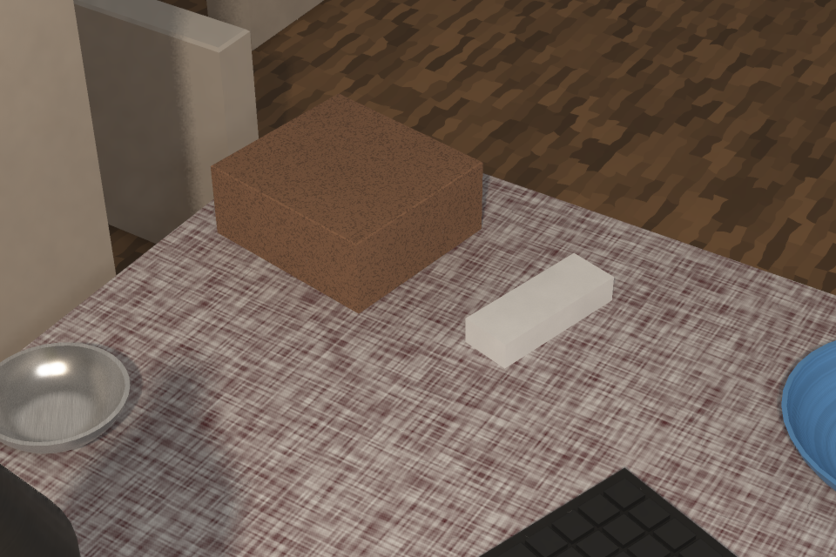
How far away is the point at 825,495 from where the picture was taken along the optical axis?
892 mm

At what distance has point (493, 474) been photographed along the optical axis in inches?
35.68

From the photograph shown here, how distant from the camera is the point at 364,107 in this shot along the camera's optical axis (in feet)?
3.643

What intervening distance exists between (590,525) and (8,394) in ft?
1.160

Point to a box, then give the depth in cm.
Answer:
(347, 200), 102.2 cm

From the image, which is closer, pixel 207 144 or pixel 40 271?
pixel 40 271

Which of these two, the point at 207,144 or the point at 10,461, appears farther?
the point at 207,144

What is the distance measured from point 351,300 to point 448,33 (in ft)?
5.672

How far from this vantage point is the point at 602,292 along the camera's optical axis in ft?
3.336

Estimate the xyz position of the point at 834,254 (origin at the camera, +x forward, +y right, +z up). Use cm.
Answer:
(220.0, 57.4, 3.3)

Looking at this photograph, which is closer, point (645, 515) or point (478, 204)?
point (645, 515)

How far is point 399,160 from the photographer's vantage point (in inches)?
41.66

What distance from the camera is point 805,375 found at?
3.040 ft

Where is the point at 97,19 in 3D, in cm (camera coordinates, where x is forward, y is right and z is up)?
(203.6, -40.8, 33.0)

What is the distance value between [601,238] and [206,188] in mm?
1095

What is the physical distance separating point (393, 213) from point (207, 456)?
0.656 ft

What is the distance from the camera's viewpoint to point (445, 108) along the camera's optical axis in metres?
2.504

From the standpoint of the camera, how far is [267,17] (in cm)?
264.8
